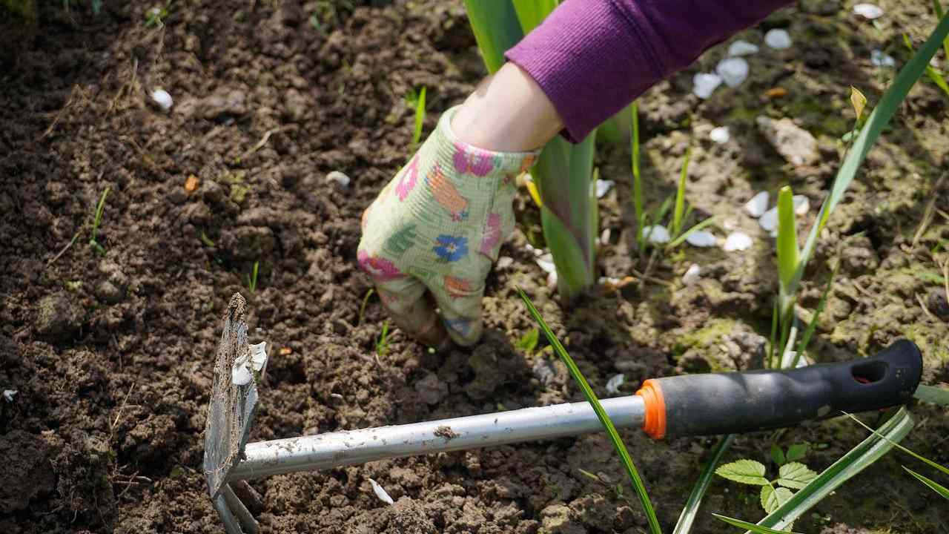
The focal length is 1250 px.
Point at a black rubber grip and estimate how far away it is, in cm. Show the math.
Pixel: (789, 392)
Opposite edges: (665, 411), (921, 371)
Apparent size = √((921 − 665)² + (411 − 371)²) = 259 px
True size ≈ 13.0 cm
Distance from the camera = focal length × true size / apparent size = 1250 × 13.0 / 259 = 62.7 cm
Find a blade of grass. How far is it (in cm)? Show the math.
Pixel: (842, 470)
Opposite edges: (762, 526), (910, 417)
Apparent size = √((910 − 762)² + (526 − 417)²) = 184 px
True size ≈ 8.7 cm
Distance from the camera = focal length × true size / apparent size = 1250 × 8.7 / 184 = 59.1 cm
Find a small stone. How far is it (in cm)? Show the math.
Pixel: (789, 141)
Opposite edges: (758, 118), (819, 161)
Apparent size = √((819 − 758)² + (161 − 118)²) = 75 px
True size ≈ 4.7 cm
Distance from the camera = focal length × true size / apparent size = 1250 × 4.7 / 75 = 78.3 cm
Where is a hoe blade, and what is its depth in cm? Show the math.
Pixel: (229, 406)
Opposite edges: (225, 521), (240, 296)
Apparent size = √((240 − 225)² + (521 − 296)²) = 225 px
True size ≈ 10.6 cm
Distance from the camera = focal length × true size / apparent size = 1250 × 10.6 / 225 = 58.9 cm
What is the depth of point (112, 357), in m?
0.675
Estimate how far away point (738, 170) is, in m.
0.796
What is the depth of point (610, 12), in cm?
60.6
